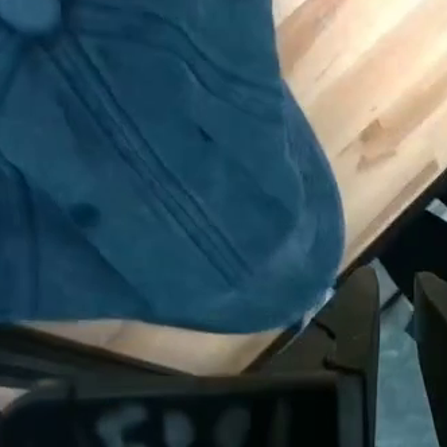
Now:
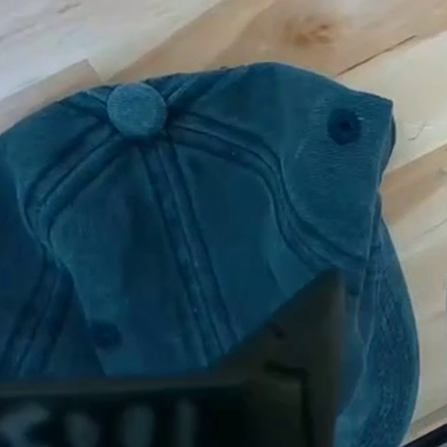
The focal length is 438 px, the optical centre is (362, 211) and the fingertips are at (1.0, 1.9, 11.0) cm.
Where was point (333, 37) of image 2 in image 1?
out of view
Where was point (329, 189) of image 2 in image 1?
[238, 39]
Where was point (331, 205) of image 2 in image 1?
[245, 53]
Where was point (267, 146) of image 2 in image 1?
[165, 20]
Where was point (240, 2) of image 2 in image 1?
out of view
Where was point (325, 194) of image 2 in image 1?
[236, 44]
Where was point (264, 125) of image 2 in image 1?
out of view
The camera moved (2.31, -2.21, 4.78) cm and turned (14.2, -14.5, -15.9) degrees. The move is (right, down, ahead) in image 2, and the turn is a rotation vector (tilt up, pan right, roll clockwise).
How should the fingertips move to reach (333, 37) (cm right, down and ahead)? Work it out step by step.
Same point in image 1: out of view, so can't triangulate
Estimated depth ≈ 18.3 cm
Right of the camera = (x − centre x) × depth ÷ focal length = (333 − 362) × 18.3 ÷ 438 = -1.2 cm
Down from the camera = (y − centre y) × depth ÷ focal length = (37 − 211) × 18.3 ÷ 438 = -7.3 cm
Offset = (right, down, depth) − fingertips = (-1.2, -7.3, 18.3) − (1.0, 1.9, 11.0) = (-2.2, -9.2, 7.3) cm
Would closing now pinch that exact spot? no
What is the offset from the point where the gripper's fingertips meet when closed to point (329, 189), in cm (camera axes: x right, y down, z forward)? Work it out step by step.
Same point in image 1: (238, 39)
Lens distortion: small
Without the rotation = (238, 39) rotated by (-14.2, 14.5, 15.9) degrees = (388, 148)
Shift in x = 388 − 329 = 59 px
Pixels from centre = 388 − 362 = 26 px
Depth = (focal length × move right − pixels from centre × move ahead) ÷ shift = (438 × 2.31 − 26 × 4.78) ÷ 59 = (1011.78 − 124.28) ÷ 59 = 887.5 ÷ 59 = 15.0 cm
Right of the camera = (x − centre x) × depth ÷ focal length = (329 − 362) × 15.0 ÷ 438 = -1.1 cm
Down from the camera = (y − centre y) × depth ÷ focal length = (189 − 211) × 15.0 ÷ 438 = -0.8 cm
Offset = (right, down, depth) − fingertips = (-1.1, -0.8, 15.0) − (1.0, 1.9, 11.0) = (-2.1, -2.7, 4.0) cm
Would closing now pinch that exact spot? no
